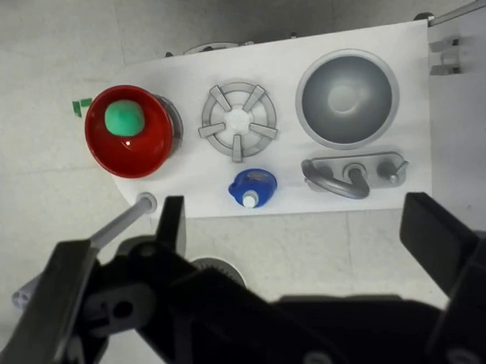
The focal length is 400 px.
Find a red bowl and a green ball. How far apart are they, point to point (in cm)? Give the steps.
Red bowl: pixel (132, 155), depth ≈ 74.0 cm
Green ball: pixel (125, 121), depth ≈ 67.3 cm
Difference in the image plane ≈ 5.5 cm
Depth difference = 74.0 - 67.3 = 6.7 cm
Distance = √(difference in the image plane² + depth difference²) = √(5.5² + 6.7²) = 8.7 cm
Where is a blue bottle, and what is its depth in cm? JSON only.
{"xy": [253, 185], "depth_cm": 62.6}
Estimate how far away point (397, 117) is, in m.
0.643
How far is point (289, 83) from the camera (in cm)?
67.1
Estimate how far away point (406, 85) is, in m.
0.630
